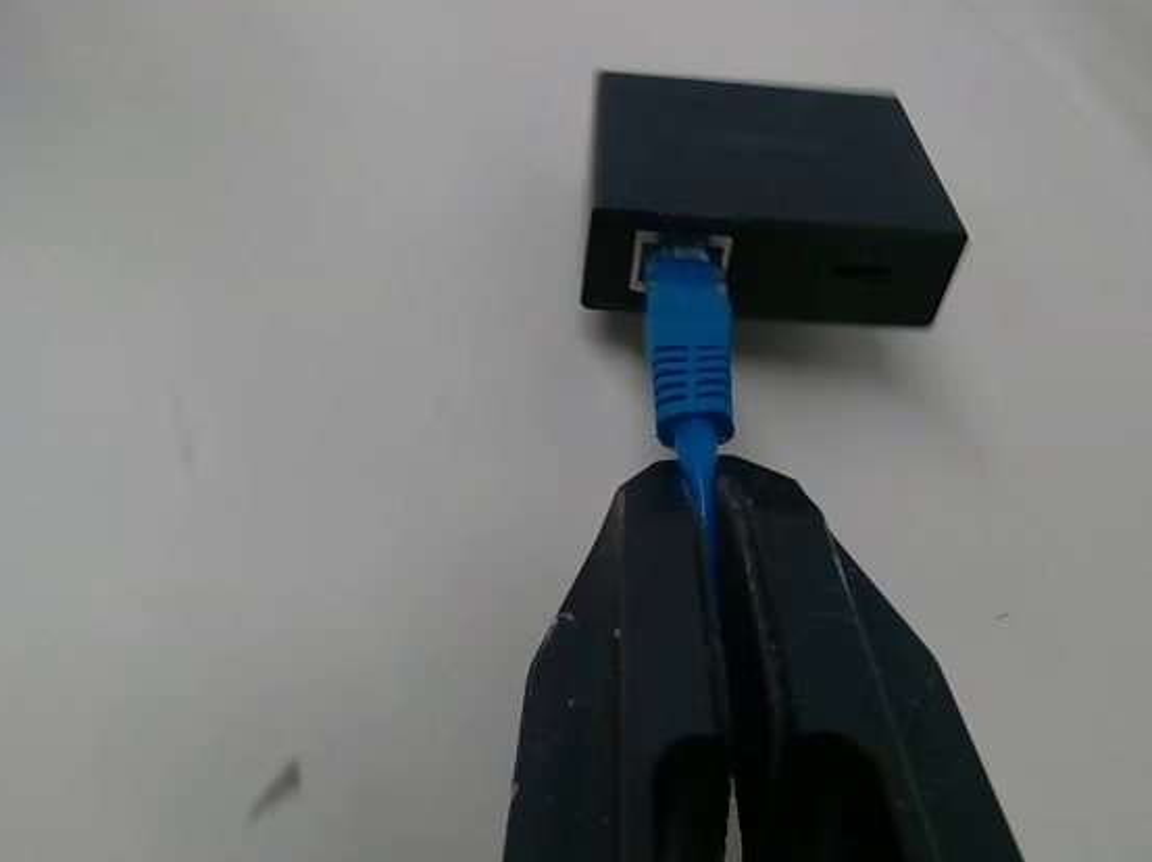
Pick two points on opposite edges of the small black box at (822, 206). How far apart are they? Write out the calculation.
Real size: about 5.4 cm
Edge pixels: (591, 189), (957, 216)
Size in the image = sqrt((957 - 591)^2 + (216 - 189)^2) = 367 px
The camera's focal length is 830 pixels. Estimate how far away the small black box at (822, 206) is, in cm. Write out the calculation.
Depth = focal length * real size / size in the image = 830 * 5.4 / 367 = 12.2 cm
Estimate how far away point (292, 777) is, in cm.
9.8
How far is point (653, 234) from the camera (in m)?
0.12
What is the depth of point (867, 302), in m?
0.12
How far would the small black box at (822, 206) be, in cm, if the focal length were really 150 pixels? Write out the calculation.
Depth = focal length * real size / size in the image = 150 * 5.4 / 367 = 2.2 cm
